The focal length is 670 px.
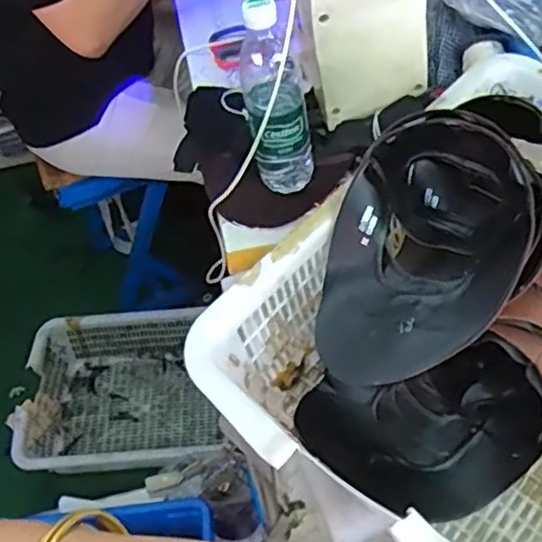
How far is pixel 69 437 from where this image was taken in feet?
4.631

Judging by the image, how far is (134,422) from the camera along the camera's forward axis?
1.421m

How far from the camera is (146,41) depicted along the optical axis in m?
1.208

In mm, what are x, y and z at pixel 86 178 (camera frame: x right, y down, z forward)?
(-337, -169, 1240)

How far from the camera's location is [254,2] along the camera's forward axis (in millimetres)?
648

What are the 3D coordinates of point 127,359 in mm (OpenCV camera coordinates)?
(-321, 198, 1514)

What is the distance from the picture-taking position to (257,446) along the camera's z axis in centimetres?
46.1

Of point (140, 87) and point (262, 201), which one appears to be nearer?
point (262, 201)

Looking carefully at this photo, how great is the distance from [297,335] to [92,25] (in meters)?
0.594

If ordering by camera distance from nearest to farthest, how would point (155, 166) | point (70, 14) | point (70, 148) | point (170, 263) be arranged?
point (70, 14), point (70, 148), point (155, 166), point (170, 263)

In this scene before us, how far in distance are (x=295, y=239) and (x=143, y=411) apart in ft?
3.229

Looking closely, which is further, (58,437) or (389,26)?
(58,437)

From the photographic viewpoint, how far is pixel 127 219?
1.588 meters

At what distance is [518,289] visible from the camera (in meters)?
0.485

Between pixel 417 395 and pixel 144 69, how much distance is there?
0.865 m

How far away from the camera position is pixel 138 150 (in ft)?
4.059

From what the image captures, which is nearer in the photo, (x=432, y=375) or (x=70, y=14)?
(x=432, y=375)

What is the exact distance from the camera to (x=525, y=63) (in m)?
0.651

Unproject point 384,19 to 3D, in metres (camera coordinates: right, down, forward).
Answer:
(0.126, -0.279, 0.743)

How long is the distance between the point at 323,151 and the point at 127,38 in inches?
16.36

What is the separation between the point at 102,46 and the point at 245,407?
27.33 inches

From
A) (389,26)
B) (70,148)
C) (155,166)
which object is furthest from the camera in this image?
(155,166)

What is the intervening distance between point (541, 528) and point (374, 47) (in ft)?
1.741
